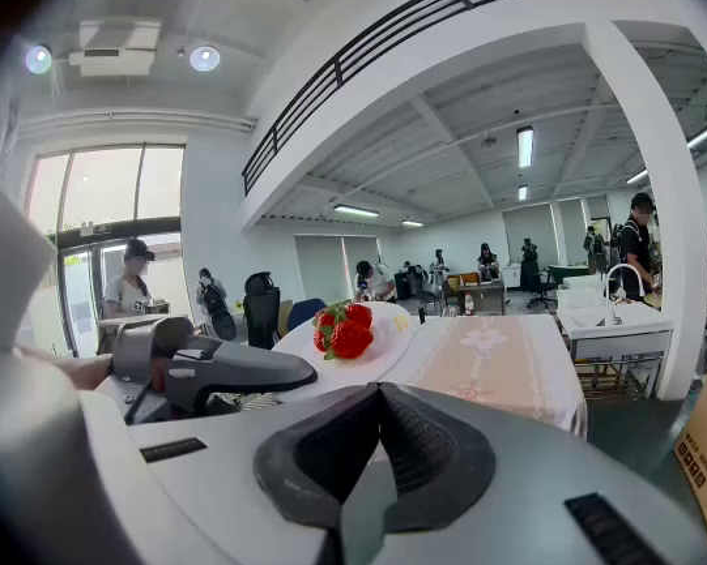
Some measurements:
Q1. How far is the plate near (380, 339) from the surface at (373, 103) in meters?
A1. 1.91 meters.

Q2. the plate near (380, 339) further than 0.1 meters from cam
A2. Yes.

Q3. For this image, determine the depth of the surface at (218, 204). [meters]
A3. 3.52 meters.

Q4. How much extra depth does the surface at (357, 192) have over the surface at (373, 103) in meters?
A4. 2.22 meters.

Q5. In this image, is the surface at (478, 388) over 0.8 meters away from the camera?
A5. No.

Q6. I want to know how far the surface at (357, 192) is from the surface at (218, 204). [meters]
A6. 2.79 meters.

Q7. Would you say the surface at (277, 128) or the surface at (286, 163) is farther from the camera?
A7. The surface at (277, 128).

